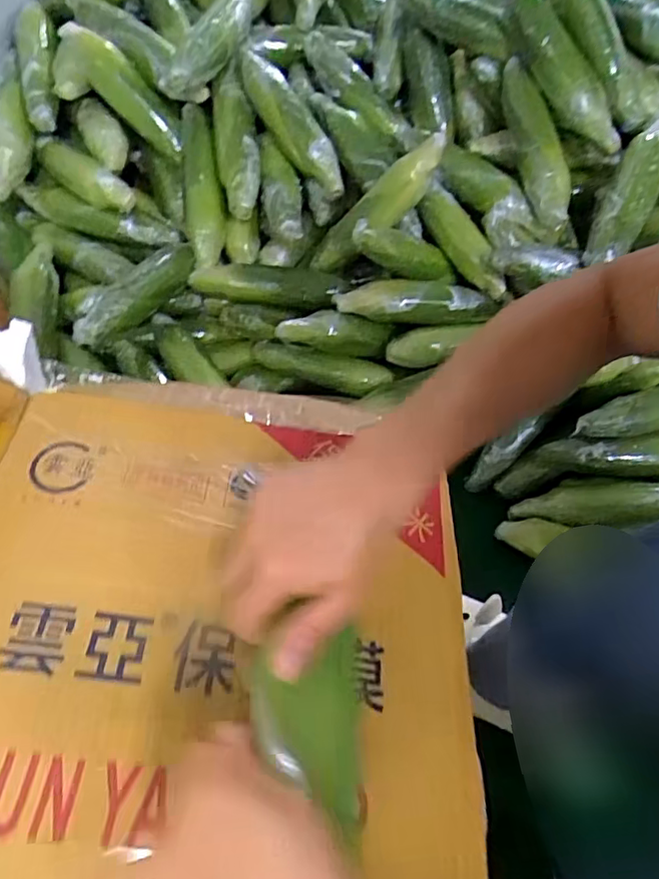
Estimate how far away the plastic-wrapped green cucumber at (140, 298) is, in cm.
72.7
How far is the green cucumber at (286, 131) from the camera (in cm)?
77.6
